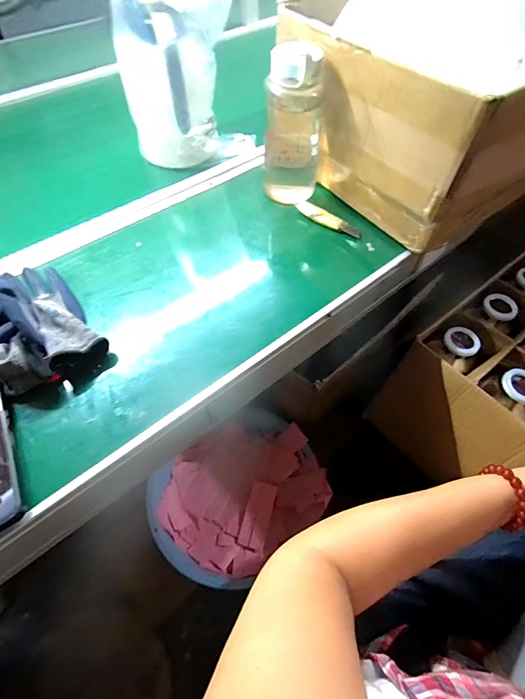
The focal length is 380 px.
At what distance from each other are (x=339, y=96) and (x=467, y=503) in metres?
0.53

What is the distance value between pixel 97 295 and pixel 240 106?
80.0cm

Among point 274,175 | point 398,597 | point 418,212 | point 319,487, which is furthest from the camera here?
point 319,487

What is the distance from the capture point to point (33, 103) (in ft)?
2.38

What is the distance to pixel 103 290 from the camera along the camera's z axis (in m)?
0.52

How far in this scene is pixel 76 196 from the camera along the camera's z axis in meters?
0.82

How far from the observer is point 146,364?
18.03 inches

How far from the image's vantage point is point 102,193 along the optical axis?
836 mm

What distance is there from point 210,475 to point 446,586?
0.53 metres

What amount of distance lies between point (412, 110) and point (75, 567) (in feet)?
3.42

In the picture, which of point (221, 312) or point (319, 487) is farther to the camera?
point (319, 487)

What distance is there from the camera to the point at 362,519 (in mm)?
327

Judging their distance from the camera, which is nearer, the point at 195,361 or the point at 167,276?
the point at 195,361

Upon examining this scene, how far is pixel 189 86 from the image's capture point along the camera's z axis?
578 mm

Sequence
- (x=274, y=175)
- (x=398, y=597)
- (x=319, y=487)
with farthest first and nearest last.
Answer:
1. (x=319, y=487)
2. (x=274, y=175)
3. (x=398, y=597)

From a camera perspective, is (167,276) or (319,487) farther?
(319,487)

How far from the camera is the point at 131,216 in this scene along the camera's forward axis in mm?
626

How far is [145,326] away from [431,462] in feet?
1.88

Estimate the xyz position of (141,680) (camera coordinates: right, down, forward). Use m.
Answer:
(-0.264, 0.719, 0.825)

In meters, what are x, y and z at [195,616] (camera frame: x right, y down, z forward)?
(-0.163, 0.646, 0.918)

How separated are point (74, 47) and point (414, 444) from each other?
143.8cm

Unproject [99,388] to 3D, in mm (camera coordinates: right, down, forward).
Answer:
(-191, 45, 442)

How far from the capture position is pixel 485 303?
704 mm
